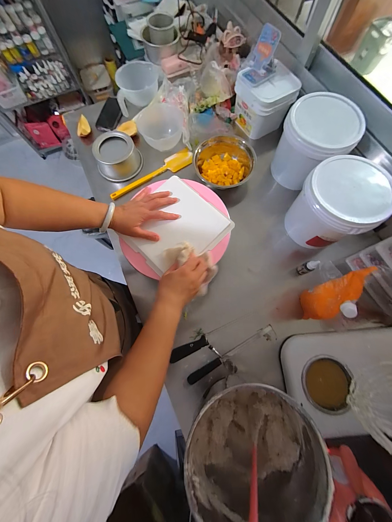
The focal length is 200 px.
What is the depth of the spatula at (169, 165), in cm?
71.3
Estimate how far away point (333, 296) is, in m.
0.479
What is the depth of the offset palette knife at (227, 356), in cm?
56.1
